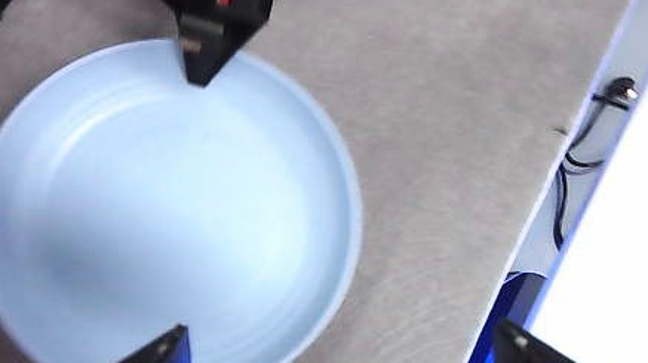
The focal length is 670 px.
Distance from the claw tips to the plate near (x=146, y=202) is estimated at 28 cm.
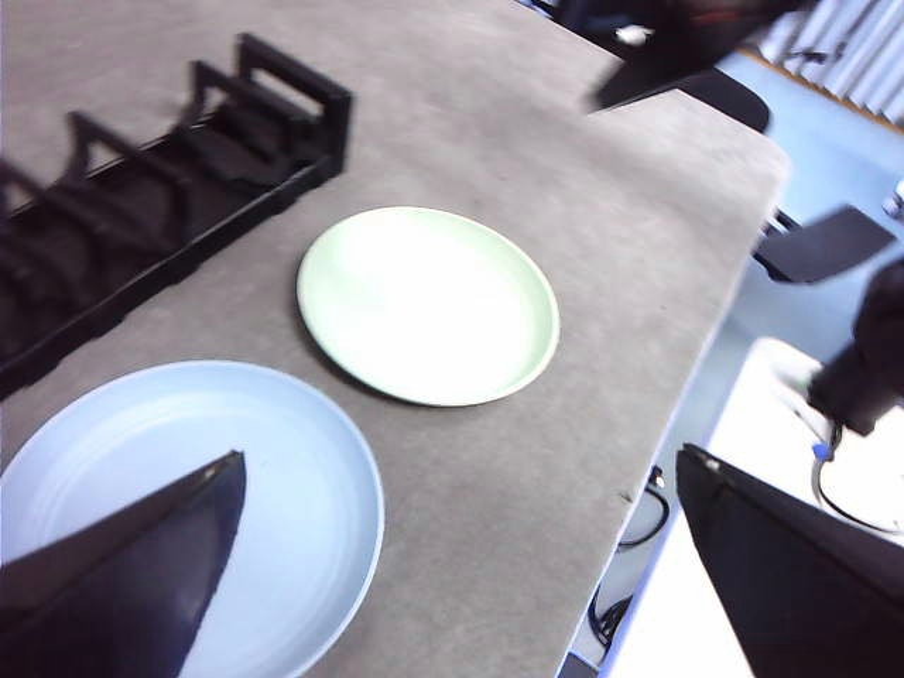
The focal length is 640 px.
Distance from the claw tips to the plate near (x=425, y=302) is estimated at 39 cm.
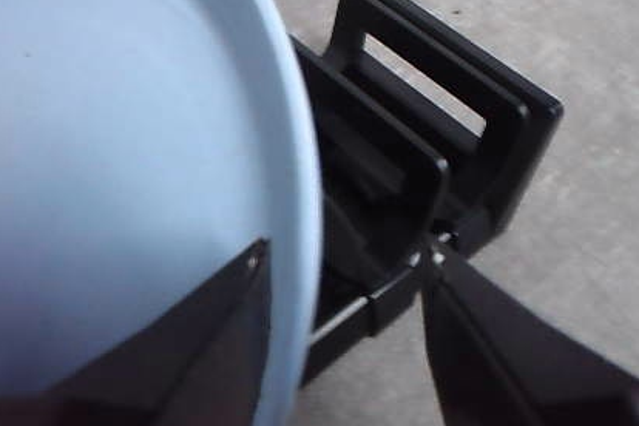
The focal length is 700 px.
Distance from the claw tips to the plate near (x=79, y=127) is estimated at 9 cm.
